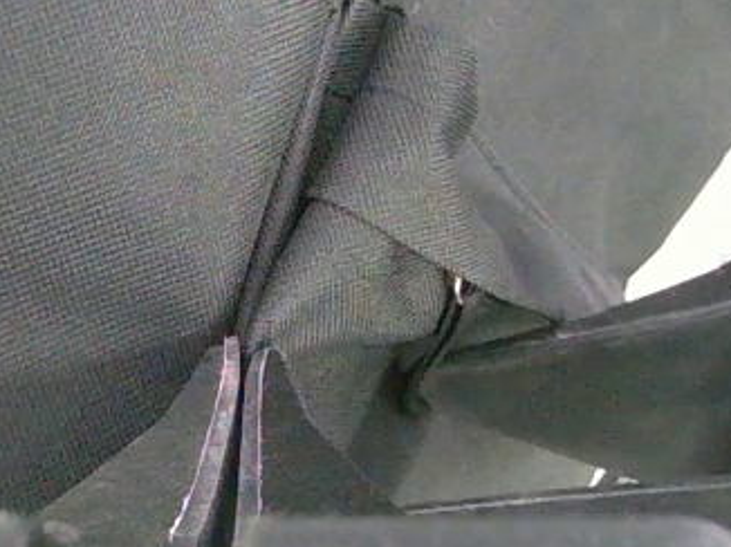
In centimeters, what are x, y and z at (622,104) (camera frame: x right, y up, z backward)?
(7.6, 5.1, -26.9)

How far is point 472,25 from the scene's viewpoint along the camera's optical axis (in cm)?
20.1

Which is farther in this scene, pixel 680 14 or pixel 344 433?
pixel 680 14

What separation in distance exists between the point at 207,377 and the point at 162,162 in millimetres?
34

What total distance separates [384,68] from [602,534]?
13.6cm

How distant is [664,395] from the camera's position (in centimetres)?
18.9

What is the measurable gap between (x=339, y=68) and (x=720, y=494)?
97 millimetres

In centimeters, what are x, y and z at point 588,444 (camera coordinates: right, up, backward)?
(4.9, -3.8, -20.1)

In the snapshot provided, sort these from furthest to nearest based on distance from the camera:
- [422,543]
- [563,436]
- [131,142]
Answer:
1. [563,436]
2. [131,142]
3. [422,543]

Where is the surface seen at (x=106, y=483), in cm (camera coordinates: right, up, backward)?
(-2.6, -2.1, -8.6)

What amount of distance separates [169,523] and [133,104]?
7.5 centimetres

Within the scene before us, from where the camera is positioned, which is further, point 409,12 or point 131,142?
point 409,12

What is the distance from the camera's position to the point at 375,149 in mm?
156

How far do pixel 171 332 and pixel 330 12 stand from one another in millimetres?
60

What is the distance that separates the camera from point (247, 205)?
143mm

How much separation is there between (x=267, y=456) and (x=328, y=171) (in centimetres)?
7.0

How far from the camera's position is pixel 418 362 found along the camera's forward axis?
0.627 feet

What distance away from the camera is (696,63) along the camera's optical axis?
11.62 inches

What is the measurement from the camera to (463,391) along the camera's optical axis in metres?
0.195

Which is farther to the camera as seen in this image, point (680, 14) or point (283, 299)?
point (680, 14)

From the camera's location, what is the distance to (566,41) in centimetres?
23.5

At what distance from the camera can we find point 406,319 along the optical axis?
0.170 metres

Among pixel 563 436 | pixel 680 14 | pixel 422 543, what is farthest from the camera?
pixel 680 14
